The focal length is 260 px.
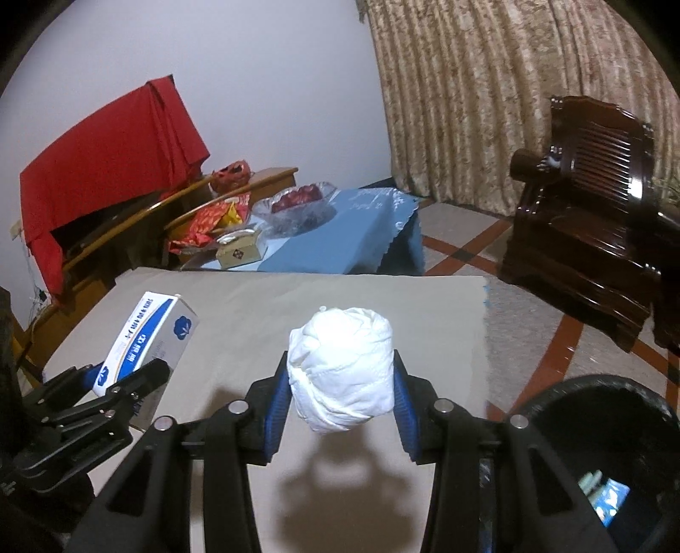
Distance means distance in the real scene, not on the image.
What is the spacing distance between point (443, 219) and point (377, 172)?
88.4cm

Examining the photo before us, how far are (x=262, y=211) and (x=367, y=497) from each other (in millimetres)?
714

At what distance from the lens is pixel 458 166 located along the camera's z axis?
5.873 ft

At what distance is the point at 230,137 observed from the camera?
144.4cm

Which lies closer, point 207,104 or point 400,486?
point 400,486

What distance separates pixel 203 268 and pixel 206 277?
68 millimetres

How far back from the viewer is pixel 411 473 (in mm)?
199

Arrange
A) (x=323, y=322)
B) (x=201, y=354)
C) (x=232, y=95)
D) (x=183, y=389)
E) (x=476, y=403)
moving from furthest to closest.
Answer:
(x=232, y=95) → (x=201, y=354) → (x=183, y=389) → (x=476, y=403) → (x=323, y=322)

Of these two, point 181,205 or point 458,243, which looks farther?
point 458,243

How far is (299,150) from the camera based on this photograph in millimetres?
1783

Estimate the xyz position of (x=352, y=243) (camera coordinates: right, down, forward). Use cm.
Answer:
(2.7, -10.7, 60.5)

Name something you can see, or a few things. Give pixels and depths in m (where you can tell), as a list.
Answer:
- glass fruit bowl (300, 203)
- black trash bin (628, 425)
- blue-clothed side table (340, 242): 0.626 m
- dark wooden armchair (594, 203)
- tissue box (239, 251): 0.606 m
- crumpled white tissue ball (342, 370): 0.095 m

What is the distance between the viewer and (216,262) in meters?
0.68

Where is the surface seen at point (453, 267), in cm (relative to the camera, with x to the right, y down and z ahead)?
(59.3, -11.8, 128.2)

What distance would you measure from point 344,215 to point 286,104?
1449 millimetres

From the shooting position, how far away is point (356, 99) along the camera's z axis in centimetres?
183.4

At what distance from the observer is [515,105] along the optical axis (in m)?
1.13

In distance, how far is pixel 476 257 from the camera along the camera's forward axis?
131.5 centimetres
